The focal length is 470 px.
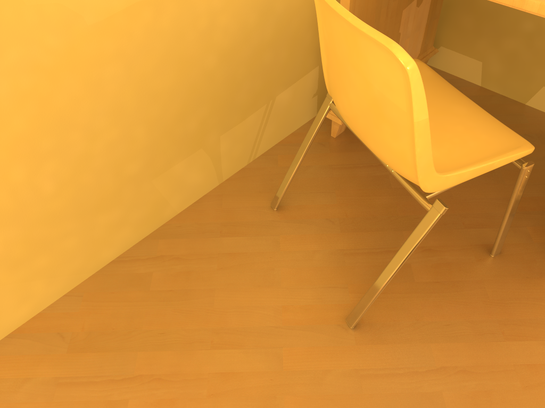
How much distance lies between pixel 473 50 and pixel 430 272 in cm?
108

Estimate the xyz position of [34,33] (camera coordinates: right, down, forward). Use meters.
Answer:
(-0.50, -0.36, 0.98)

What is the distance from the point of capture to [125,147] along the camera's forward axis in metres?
1.32

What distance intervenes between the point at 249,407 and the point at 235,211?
661mm

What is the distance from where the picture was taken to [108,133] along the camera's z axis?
4.10ft

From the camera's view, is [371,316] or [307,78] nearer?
[371,316]

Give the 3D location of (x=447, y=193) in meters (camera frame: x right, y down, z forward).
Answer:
(0.61, -0.04, 1.64)

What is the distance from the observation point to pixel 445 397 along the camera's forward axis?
1.18 meters

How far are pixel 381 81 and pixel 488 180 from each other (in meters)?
0.92

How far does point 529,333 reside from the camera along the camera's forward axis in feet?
4.22

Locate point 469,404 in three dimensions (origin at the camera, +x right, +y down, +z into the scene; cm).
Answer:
(49, 50, 117)

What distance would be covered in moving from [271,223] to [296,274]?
0.72ft

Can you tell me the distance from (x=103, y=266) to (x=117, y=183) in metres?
0.31

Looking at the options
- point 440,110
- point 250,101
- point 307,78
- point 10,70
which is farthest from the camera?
point 307,78

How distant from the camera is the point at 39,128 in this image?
1102 mm

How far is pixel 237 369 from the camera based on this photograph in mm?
1255

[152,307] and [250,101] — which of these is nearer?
[152,307]

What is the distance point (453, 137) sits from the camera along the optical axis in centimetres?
120

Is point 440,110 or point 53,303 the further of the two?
point 53,303

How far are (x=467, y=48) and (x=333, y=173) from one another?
85 centimetres

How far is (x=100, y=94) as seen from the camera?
1.17 m

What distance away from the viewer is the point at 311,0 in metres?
1.57

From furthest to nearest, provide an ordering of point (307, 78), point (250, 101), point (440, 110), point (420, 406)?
point (307, 78) > point (250, 101) > point (440, 110) > point (420, 406)
